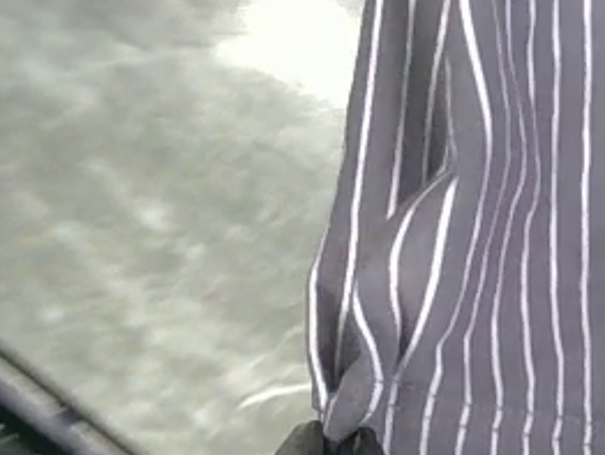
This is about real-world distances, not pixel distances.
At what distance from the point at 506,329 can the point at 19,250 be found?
0.111 m

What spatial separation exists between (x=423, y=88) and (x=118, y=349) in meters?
0.094

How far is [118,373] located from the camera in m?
0.214

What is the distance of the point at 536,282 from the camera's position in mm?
176

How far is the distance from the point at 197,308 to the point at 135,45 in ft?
0.185

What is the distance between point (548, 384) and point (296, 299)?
56 millimetres

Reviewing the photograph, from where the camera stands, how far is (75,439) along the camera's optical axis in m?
0.225

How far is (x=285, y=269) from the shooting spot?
0.193 m

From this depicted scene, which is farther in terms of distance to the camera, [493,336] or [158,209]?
[158,209]

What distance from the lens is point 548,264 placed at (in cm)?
17.5

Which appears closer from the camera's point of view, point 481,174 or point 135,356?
point 481,174

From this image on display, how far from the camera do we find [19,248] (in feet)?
0.695

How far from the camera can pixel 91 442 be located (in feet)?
0.734

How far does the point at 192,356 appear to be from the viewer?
0.206 metres

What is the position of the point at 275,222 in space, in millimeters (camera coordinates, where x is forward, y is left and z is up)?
(191, 5, 1)

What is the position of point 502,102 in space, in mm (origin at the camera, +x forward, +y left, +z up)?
(167, -37, 23)

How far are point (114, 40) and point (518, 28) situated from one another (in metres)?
0.080

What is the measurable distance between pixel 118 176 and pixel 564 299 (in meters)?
0.096

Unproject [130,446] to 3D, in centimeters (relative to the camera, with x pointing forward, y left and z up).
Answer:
(22.1, 4.2, -5.4)

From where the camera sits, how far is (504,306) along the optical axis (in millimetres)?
177
